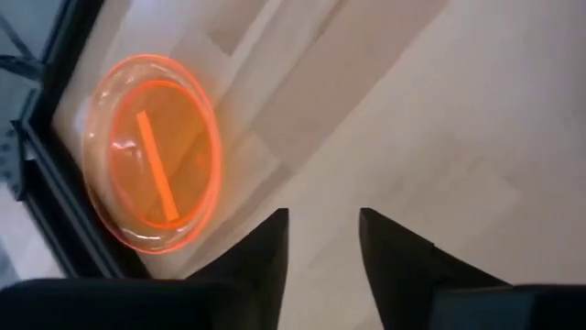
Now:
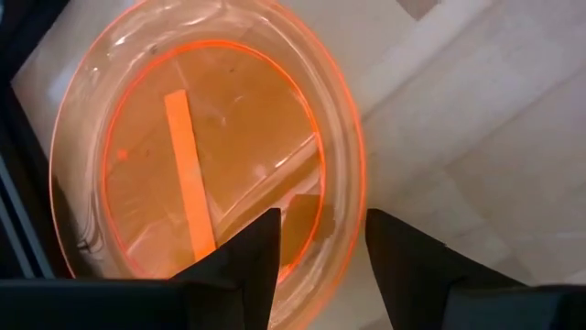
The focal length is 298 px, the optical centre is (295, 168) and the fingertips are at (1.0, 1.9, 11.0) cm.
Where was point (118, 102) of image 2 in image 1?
[113, 123]
